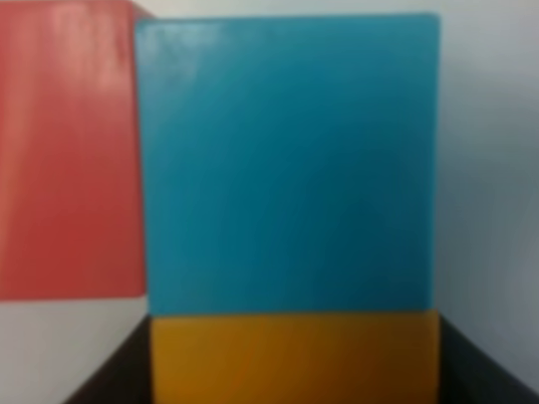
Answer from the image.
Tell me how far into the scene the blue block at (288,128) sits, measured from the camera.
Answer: 8.3 centimeters or so.
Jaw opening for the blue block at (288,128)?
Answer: roughly 3.9 centimeters
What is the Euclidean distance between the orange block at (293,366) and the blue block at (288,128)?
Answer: Around 3.5 centimeters.
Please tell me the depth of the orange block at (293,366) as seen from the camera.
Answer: Roughly 8.9 centimeters.
